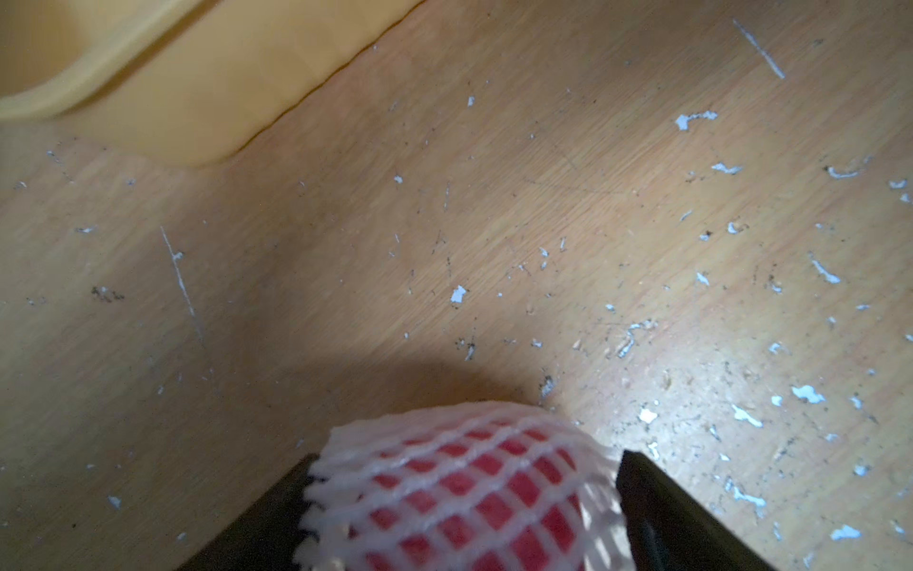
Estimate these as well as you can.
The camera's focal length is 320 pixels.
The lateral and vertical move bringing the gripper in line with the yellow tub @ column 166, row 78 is 9.8 cm to the left and 9.8 cm up.
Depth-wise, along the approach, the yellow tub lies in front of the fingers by 6.0 cm.
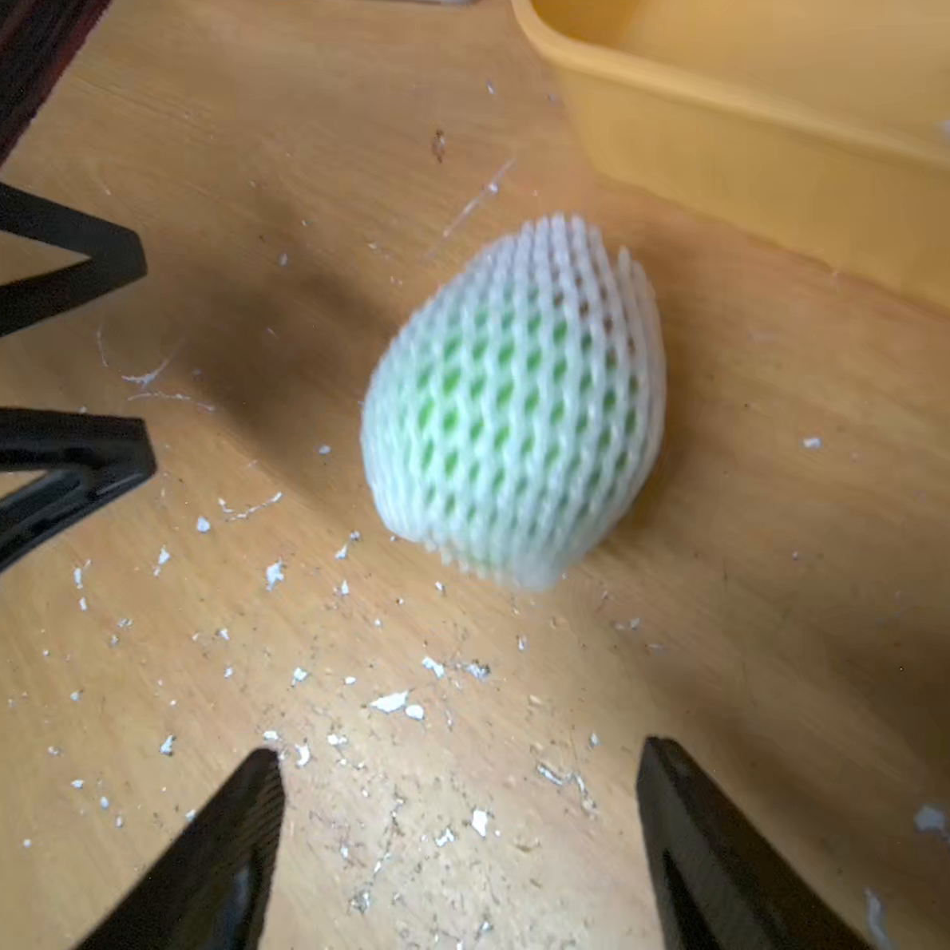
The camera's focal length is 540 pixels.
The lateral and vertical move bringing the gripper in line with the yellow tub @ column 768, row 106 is 7.4 cm to the right and 10.2 cm up.
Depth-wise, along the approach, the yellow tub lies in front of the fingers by 8.7 cm.
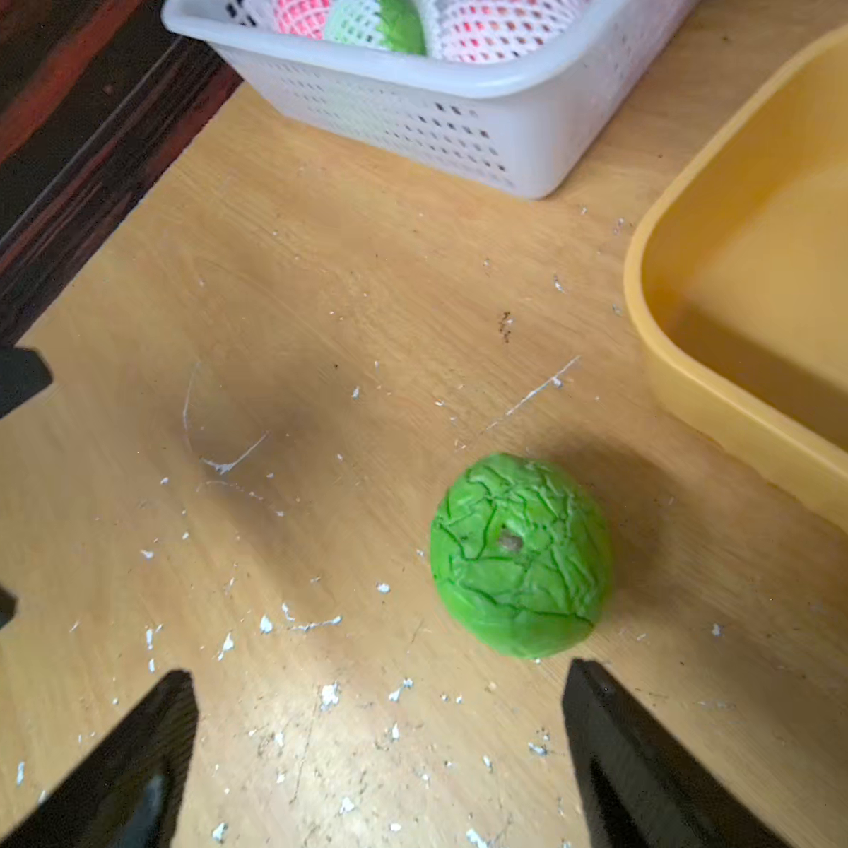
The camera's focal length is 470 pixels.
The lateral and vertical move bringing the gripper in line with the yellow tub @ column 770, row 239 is 18.0 cm to the right and 6.0 cm up.
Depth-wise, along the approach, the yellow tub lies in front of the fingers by 16.7 cm.
